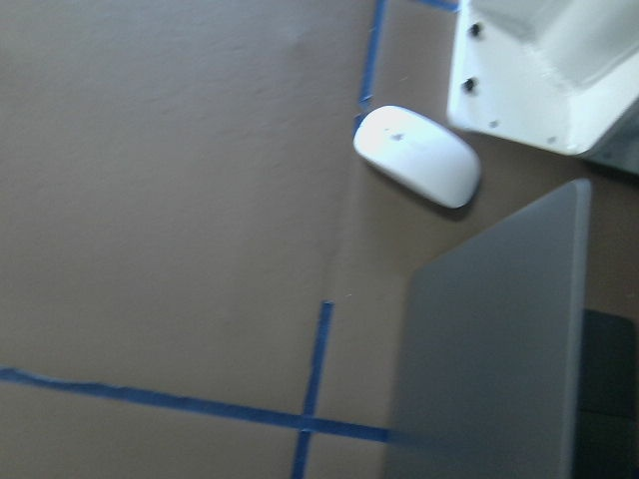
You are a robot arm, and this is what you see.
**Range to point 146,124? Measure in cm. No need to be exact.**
It's 37 centimetres away.

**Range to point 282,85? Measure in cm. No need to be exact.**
It's 40 centimetres away.

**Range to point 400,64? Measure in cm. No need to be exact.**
It's 43 centimetres away.

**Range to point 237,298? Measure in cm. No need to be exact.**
It's 35 centimetres away.

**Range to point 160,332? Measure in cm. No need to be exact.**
It's 34 centimetres away.

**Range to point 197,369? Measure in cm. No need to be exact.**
It's 33 centimetres away.

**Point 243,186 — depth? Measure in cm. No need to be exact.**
Somewhere near 37 centimetres.

